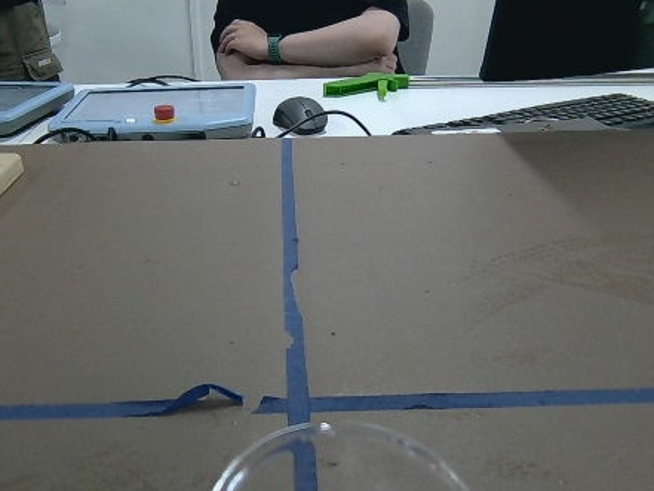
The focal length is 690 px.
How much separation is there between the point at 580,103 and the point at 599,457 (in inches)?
35.80

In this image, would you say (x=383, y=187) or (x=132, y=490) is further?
(x=383, y=187)

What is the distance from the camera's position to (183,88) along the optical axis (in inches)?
44.51

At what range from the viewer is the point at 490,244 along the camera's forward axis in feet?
1.554

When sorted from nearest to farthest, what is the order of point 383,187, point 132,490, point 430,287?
point 132,490 → point 430,287 → point 383,187

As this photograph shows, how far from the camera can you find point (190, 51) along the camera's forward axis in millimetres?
2451

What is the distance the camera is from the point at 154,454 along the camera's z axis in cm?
28.8

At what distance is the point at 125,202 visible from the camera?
0.531 metres

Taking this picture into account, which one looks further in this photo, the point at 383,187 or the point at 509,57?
the point at 509,57

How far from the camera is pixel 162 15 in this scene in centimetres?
239.1

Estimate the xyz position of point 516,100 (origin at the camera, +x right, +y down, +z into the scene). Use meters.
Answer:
(0.319, -0.245, 1.184)

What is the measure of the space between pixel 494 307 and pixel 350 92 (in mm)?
879

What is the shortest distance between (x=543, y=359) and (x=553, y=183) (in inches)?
9.95

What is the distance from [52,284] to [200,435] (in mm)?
174

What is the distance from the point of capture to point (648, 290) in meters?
0.420

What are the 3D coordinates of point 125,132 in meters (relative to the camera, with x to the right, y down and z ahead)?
(-0.283, -0.158, 0.947)

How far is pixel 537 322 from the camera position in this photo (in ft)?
1.269

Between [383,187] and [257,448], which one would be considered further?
[383,187]

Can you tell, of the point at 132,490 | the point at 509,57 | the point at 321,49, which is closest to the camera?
the point at 132,490

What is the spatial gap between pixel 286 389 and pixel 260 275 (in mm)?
115

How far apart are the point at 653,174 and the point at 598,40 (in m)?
0.222

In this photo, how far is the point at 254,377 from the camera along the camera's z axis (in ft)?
1.105

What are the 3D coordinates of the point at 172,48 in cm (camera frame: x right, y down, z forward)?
(-55.5, -71.0, 244.1)
